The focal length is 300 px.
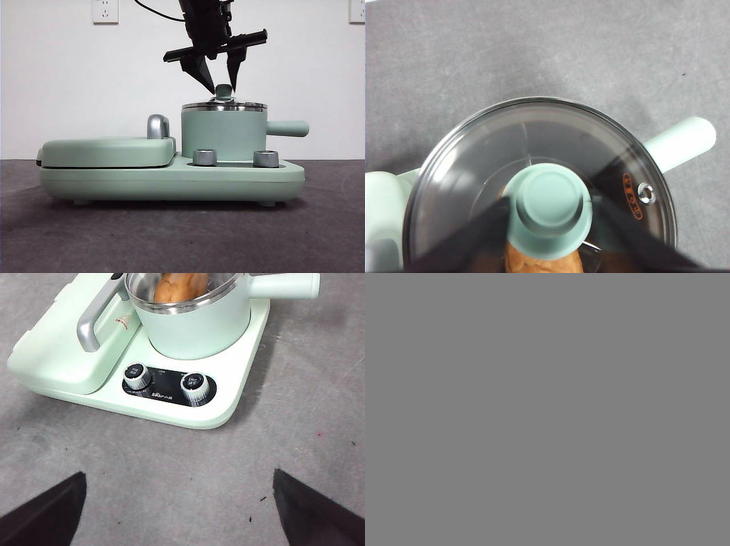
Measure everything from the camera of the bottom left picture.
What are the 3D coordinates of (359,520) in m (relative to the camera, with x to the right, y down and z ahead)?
(0.048, 0.030, 0.085)

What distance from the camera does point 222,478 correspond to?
0.367 meters

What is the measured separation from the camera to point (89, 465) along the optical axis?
1.387ft

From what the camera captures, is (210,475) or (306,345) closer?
(210,475)

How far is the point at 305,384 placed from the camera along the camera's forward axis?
1.354 ft

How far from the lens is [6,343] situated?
64.3 cm

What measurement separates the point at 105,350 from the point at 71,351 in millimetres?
51

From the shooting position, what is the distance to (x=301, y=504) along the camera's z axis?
98 millimetres

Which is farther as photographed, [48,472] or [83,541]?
[48,472]

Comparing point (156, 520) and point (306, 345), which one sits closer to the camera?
point (156, 520)

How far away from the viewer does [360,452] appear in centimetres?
34.6

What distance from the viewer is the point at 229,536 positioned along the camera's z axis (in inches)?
12.98

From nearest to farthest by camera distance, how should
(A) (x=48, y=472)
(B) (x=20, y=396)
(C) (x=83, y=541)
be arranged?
(C) (x=83, y=541) < (A) (x=48, y=472) < (B) (x=20, y=396)

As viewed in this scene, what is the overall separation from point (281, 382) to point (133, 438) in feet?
0.725

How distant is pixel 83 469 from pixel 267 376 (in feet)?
0.951

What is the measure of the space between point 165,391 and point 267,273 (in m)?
0.337

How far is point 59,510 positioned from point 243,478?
28.9 cm

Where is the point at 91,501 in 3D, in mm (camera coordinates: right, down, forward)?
(-116, 118, 391)

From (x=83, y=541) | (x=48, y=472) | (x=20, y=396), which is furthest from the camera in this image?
(x=20, y=396)

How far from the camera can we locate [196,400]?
368mm

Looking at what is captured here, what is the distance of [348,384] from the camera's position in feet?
1.304

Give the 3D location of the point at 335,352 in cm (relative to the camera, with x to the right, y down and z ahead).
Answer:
(21.4, -8.0, 43.0)

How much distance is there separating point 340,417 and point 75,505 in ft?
1.156
